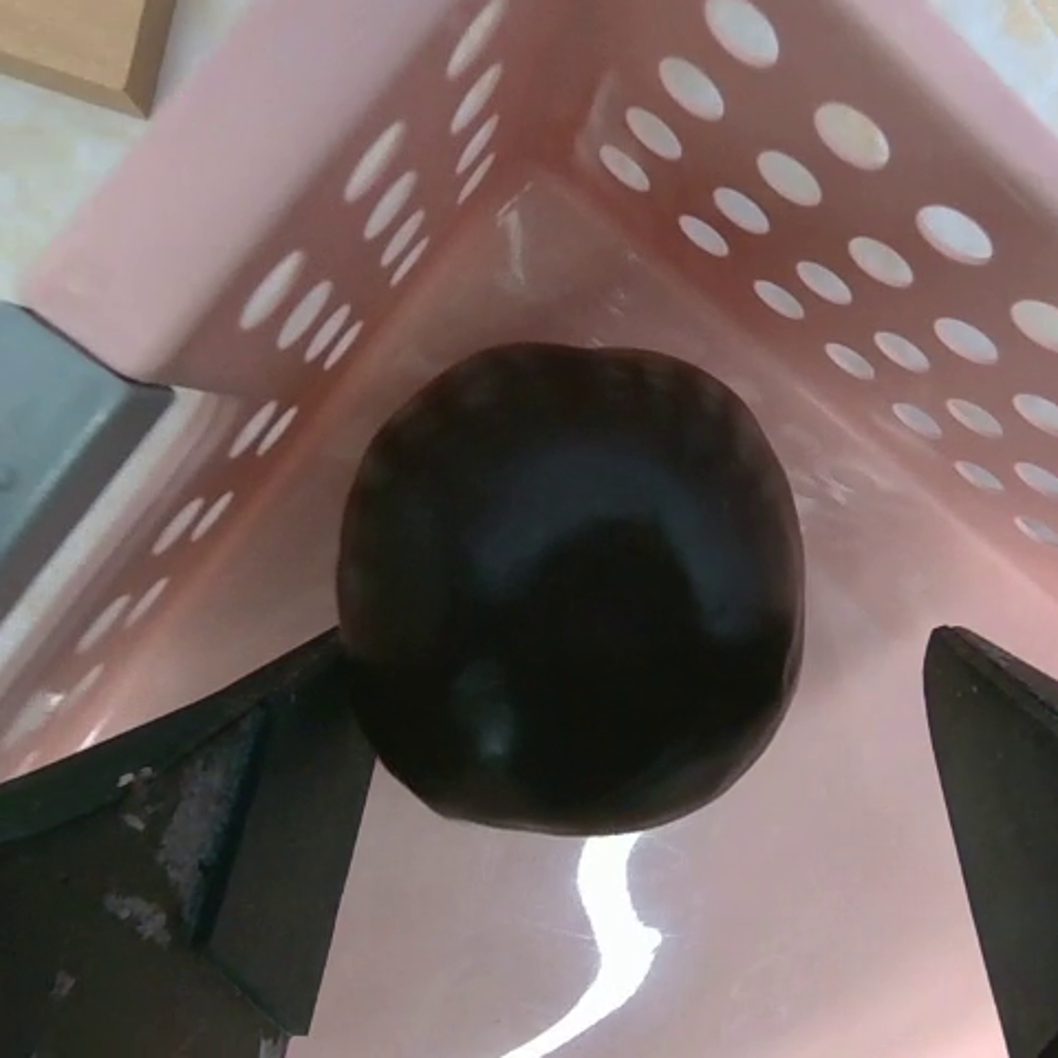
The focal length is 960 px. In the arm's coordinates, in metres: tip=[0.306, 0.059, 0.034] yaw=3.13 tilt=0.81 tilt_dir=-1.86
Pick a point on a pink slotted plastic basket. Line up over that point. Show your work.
Pink slotted plastic basket: pixel (746, 186)
Where the gripper would land: (648, 652)
Error right in the picture ≈ 0.007 m
Error up in the picture ≈ 0.067 m
Picture right, in the arm's axes = (cos(yaw), sin(yaw)) = (cos(3.13), sin(3.13)) = (-1.000, 0.012)
Picture up, in the arm's axes = (-sin(yaw), cos(yaw)) = (-0.012, -1.000)
Move = error right × picture right + error up × picture up = 0.007 × (-1.000, 0.012) + 0.067 × (-0.012, -1.000) = (-0.008, -0.067) m
Target = tip + move = (0.306, 0.059) + (-0.008, -0.067) = (0.298, -0.008) m
Distance to move = √((-0.008)² + (-0.067)²) = 0.067 m
Lined up before moving (within 0.02 m)? 0.067 ≥ 0.02, so no
